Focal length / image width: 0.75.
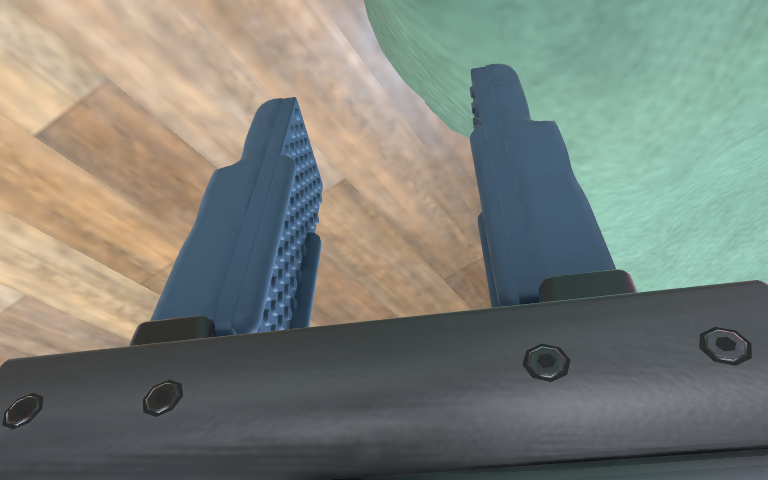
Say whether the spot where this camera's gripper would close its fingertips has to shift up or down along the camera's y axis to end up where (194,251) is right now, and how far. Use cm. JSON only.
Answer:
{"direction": "down", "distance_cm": 3.0}

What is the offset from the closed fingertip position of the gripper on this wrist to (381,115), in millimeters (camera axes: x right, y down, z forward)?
(-6, -185, 842)

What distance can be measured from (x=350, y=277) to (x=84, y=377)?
1227 mm

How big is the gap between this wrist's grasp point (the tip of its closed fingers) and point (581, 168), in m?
0.13

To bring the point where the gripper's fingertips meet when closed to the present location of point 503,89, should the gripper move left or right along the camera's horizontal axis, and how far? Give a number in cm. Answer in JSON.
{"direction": "right", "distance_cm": 2.4}

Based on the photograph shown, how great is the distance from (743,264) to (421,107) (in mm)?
683

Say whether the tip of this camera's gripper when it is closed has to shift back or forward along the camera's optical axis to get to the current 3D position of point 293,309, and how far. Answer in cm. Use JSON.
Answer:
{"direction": "back", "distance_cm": 3.2}

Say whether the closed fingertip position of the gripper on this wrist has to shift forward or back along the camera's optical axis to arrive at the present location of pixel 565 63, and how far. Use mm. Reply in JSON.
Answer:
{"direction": "forward", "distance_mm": 54}

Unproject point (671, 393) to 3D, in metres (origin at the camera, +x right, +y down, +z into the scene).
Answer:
(0.028, 0.015, 0.056)

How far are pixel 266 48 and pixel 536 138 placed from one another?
81.1 centimetres

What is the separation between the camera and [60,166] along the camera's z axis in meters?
0.90

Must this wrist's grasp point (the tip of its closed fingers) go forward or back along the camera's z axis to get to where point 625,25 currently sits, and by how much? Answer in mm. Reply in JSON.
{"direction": "forward", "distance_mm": 42}

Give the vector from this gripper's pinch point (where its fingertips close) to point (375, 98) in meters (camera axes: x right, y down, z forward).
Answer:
(-0.016, -0.207, 0.813)

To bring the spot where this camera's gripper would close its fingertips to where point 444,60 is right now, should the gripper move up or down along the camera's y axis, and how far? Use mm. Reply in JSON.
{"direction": "up", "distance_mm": 43}

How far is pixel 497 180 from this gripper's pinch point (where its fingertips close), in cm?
5.4

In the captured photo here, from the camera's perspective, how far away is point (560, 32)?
0.636 feet

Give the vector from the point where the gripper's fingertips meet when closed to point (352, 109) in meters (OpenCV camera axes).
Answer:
(-0.054, -0.189, 0.817)

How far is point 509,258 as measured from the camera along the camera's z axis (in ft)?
0.29

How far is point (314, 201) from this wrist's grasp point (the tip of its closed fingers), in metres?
0.03

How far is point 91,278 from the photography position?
1094 mm
